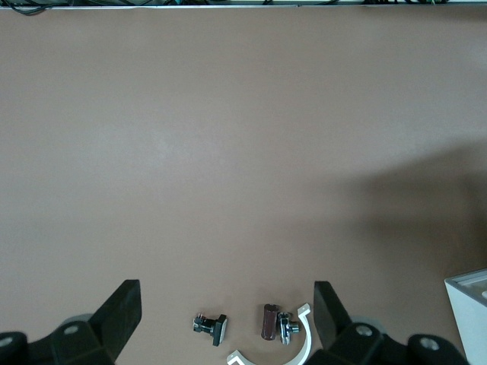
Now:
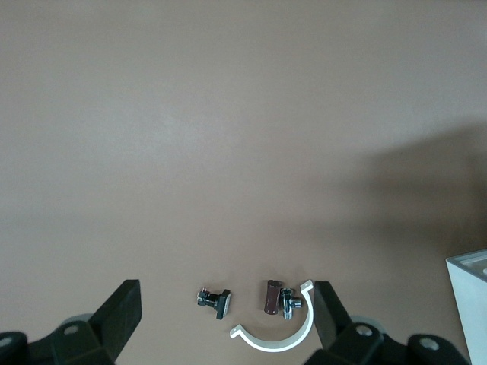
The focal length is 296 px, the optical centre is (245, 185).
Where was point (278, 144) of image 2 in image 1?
[272, 166]
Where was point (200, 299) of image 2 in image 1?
[196, 326]
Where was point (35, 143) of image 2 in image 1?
[27, 169]
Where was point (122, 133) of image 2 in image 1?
[115, 158]
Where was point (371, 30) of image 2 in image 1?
[362, 53]
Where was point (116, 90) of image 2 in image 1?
[108, 115]
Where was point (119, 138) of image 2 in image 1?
[111, 163]
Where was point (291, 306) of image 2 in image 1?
[288, 330]
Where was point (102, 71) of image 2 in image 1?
[94, 96]
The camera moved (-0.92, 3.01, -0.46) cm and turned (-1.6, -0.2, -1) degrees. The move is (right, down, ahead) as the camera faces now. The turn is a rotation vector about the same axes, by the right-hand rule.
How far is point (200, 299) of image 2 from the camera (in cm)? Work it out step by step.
In image 1: (196, 326)
Lens distortion: small
Corrected for the turn = (196, 326) rotated by (1.6, 0.2, 1) degrees = (195, 315)
Shift in y = 315 − 299 = 16 px
Pixels from centre = 315 − 185 = 130 px
Depth = (focal length × move down − pixels from centre × move ahead) / shift = (296 × 3.01 − 130 × (-0.46)) / 16 = (890.96 − (-59.8)) / 16 = 950.76 / 16 = 59.4 cm
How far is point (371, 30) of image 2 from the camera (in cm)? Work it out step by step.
In image 1: (362, 53)
Lens distortion: small
Corrected for the turn = (362, 53) rotated by (1.6, 0.2, 1) degrees = (367, 45)
Shift in y = 45 − 30 = 15 px
Pixels from centre = 45 − 185 = -140 px
Depth = (focal length × move down − pixels from centre × move ahead) / shift = (296 × 3.01 − (-140) × (-0.46)) / 15 = (890.96 − 64.4) / 15 = 826.56 / 15 = 55.1 cm
